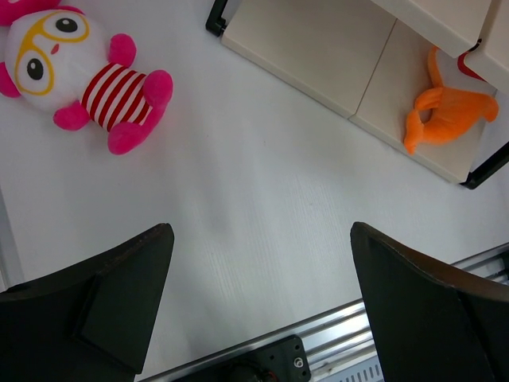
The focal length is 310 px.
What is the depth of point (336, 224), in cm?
48.8
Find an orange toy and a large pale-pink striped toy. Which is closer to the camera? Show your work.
Orange toy: at (456, 107), depth ≈ 47.1 cm
Large pale-pink striped toy: at (60, 65), depth ≈ 34.2 cm
Depths: 34.2 < 47.1
Closer: large pale-pink striped toy
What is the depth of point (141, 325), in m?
0.112
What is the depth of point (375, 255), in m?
0.116
